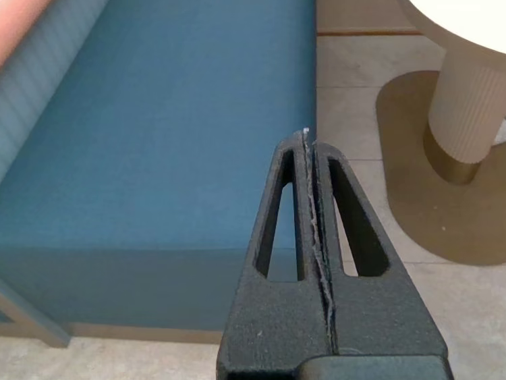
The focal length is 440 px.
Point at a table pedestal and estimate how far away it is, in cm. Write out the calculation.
Pixel: (467, 207)
Endpoints: (442, 68), (475, 263)
Apparent size = √((475 - 442)² + (263 - 68)²) = 198 px
Physical size ≈ 46.3 cm
Depth = focal length · physical size / apparent size = 440 · 46.3 / 198 = 102.9 cm
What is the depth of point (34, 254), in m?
0.605
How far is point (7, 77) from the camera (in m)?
0.693
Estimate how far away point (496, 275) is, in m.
0.993
